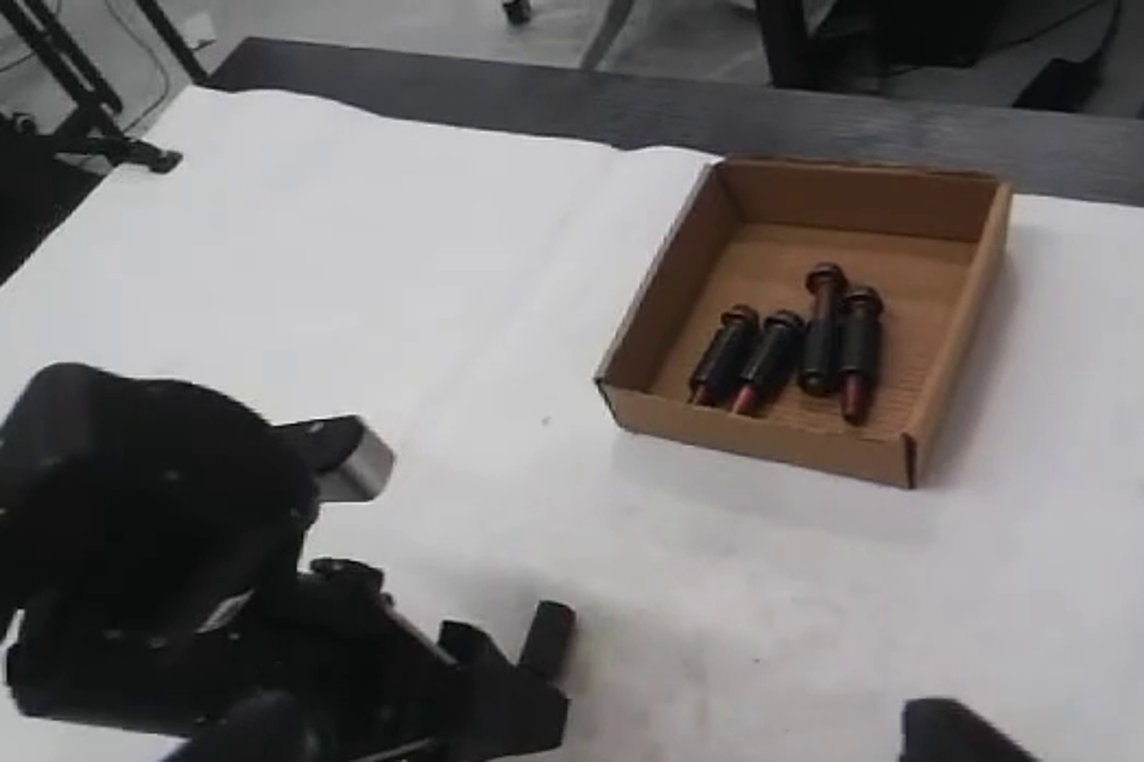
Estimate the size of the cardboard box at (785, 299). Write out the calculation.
True size ≈ 15.9 cm
Edges: (651, 272), (970, 336)
Apparent size = √((970 − 651)² + (336 − 272)²) = 325 px
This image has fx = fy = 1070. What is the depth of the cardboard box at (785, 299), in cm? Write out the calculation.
Distance = focal length × true size / apparent size = 1070 × 15.9 / 325 = 52.3 cm
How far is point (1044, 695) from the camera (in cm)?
40.6
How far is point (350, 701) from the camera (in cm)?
36.1
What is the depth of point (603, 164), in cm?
66.3
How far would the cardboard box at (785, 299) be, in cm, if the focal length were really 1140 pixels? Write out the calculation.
Distance = focal length × true size / apparent size = 1140 × 15.9 / 325 = 55.8 cm
